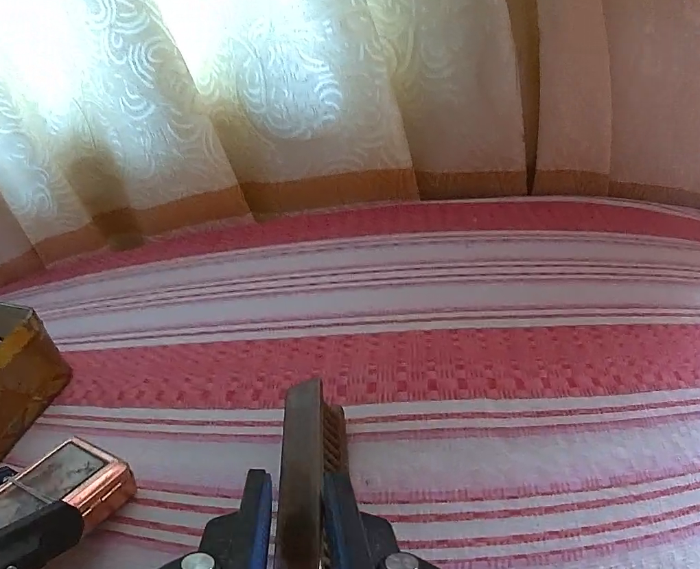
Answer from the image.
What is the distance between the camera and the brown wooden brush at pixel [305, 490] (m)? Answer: 0.112
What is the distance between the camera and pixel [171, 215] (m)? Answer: 0.376
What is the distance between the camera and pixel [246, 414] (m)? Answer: 0.184
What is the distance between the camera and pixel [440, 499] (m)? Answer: 0.137
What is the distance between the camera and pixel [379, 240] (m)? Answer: 0.315
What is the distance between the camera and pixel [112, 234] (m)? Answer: 0.387
